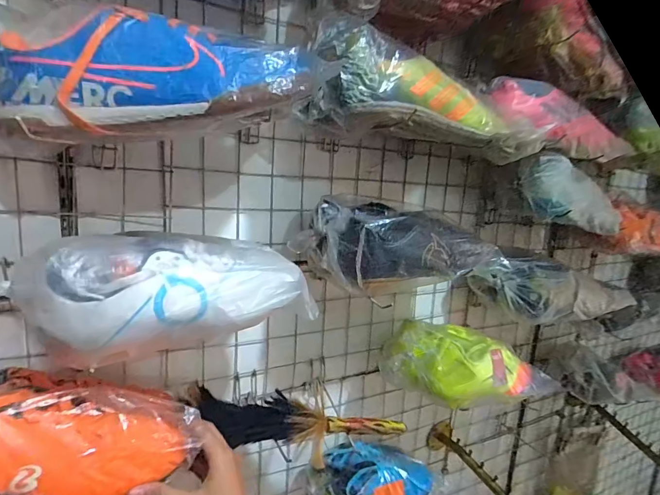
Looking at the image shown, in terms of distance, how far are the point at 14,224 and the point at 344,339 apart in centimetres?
50.0

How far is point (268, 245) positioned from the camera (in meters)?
0.589

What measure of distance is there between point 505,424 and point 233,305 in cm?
88.9

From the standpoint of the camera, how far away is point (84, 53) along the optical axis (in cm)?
29.3

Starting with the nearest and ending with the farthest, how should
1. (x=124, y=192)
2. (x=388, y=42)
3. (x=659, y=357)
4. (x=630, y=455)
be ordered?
(x=388, y=42) < (x=124, y=192) < (x=659, y=357) < (x=630, y=455)

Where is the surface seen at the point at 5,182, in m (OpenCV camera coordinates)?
(-0.366, -0.073, 0.437)

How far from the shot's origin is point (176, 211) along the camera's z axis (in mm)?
521

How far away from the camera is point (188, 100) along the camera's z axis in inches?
12.22

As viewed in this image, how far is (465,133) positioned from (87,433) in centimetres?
52.1

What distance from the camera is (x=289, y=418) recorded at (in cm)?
51.7

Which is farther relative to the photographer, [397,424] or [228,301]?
[397,424]

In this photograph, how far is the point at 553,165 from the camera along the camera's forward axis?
0.611 m

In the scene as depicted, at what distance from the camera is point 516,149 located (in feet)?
1.902

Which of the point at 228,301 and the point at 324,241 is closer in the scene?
the point at 228,301

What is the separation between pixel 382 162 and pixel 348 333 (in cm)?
30.6

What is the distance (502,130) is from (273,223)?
344 mm

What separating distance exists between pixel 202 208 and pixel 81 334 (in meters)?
0.253

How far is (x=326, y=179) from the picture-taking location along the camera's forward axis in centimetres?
62.2

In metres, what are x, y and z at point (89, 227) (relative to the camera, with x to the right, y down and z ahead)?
(-0.303, -0.025, 0.489)

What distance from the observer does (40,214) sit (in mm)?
457

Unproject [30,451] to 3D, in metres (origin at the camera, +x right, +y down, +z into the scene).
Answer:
(-0.258, 0.176, 0.334)

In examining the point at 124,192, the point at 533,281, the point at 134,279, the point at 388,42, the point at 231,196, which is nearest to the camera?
the point at 134,279

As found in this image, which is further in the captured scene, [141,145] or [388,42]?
[141,145]
